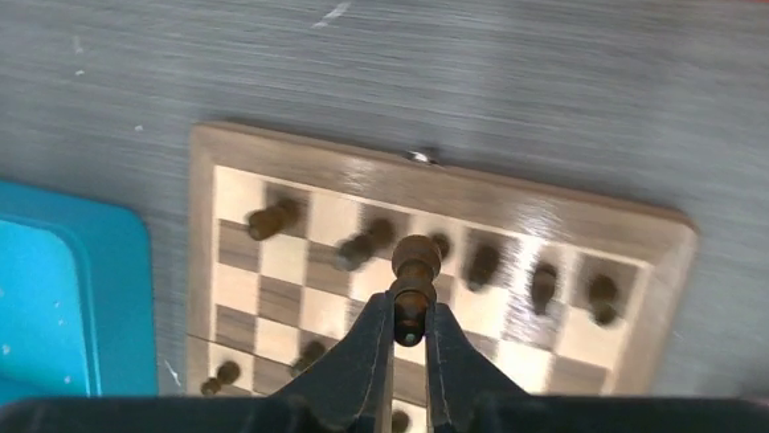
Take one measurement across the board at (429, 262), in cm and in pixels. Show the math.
Real size ~ 29.1 cm
Edge pixels: (190, 258), (688, 268)
Size in pixels = sqrt((688 - 190)**2 + (268 - 258)**2) = 498 px
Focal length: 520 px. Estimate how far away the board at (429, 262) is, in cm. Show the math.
Distance = focal length * real size / size in pixels = 520 * 29.1 / 498 = 30.4 cm
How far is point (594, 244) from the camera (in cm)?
26.4
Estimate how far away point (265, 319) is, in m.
0.332
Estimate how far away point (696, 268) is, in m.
0.277
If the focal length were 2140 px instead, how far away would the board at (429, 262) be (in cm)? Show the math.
Distance = focal length * real size / size in pixels = 2140 * 29.1 / 498 = 125.0 cm
